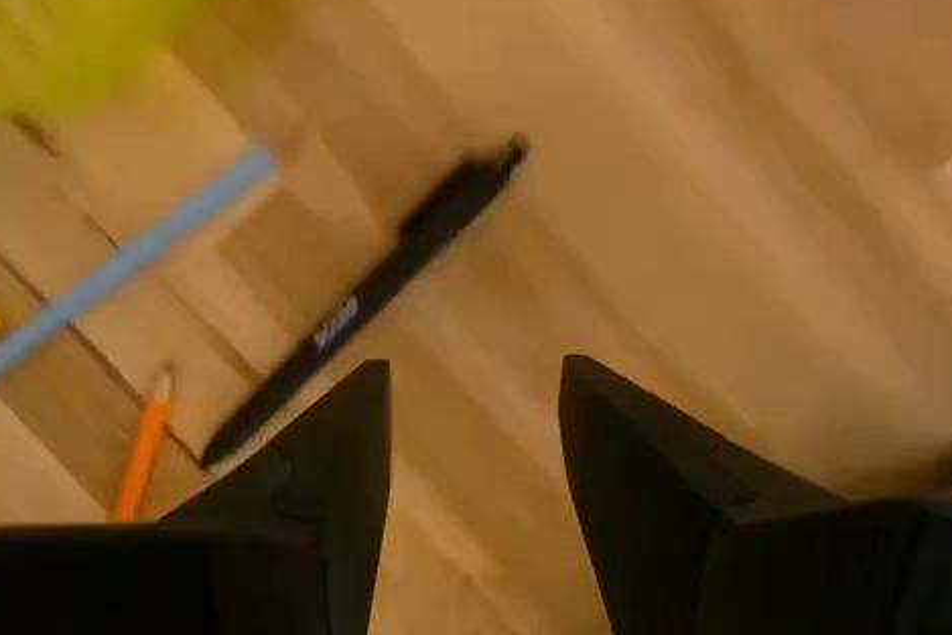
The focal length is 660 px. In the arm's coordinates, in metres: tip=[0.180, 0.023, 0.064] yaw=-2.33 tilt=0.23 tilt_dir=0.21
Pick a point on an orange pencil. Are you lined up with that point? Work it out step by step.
Orange pencil: at (157, 410)
Where the gripper would land: (499, 274)
Gap right in the picture ≈ -0.107 m
Gap up in the picture ≈ -0.049 m
Picture right, in the arm's axes = (cos(yaw), sin(yaw)) = (cos(-2.33), sin(-2.33)) = (-0.688, -0.725)
Picture up, in the arm's axes = (-sin(yaw), cos(yaw)) = (0.725, -0.688)
Move = gap right × picture right + gap up × picture up = -0.107 × (-0.688, -0.725) + (-0.049) × (0.725, -0.688) = (0.038, 0.111) m
New position = tip + move = (0.180, 0.023) + (0.038, 0.111) = (0.218, 0.134) m
Distance to move = √(0.038² + 0.111²) = 0.117 m
Lined up (within 0.02 m)? 0.117 ≥ 0.02, so no
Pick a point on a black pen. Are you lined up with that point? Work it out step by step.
Black pen: at (471, 185)
Where the gripper would land: (499, 274)
Gap right in the picture ≈ -0.008 m
Gap up in the picture ≈ 0.024 m
Picture right, in the arm's axes = (cos(yaw), sin(yaw)) = (cos(-2.33), sin(-2.33)) = (-0.688, -0.725)
Picture up, in the arm's axes = (-sin(yaw), cos(yaw)) = (0.725, -0.688)
Move = gap right × picture right + gap up × picture up = -0.008 × (-0.688, -0.725) + 0.024 × (0.725, -0.688) = (0.023, -0.011) m
New position = tip + move = (0.180, 0.023) + (0.023, -0.011) = (0.203, 0.012) m
Distance to move = √(0.023² + (-0.011)²) = 0.025 m
Lined up (within 0.02 m)? 0.025 ≥ 0.02, so no
